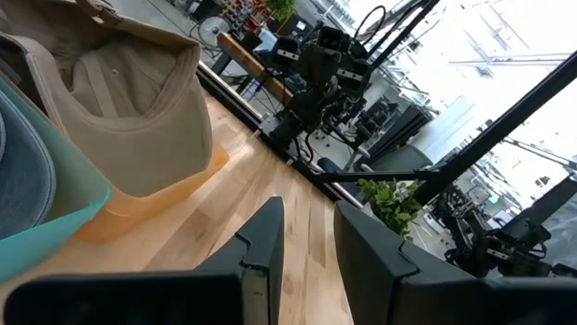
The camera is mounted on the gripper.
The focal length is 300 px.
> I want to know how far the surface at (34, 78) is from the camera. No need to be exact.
Around 9 inches.
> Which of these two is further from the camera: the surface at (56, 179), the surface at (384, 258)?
The surface at (56, 179).
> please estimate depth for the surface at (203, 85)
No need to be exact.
The camera is 30 inches from the surface at (203, 85).
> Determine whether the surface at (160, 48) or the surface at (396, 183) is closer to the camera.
The surface at (160, 48) is in front.
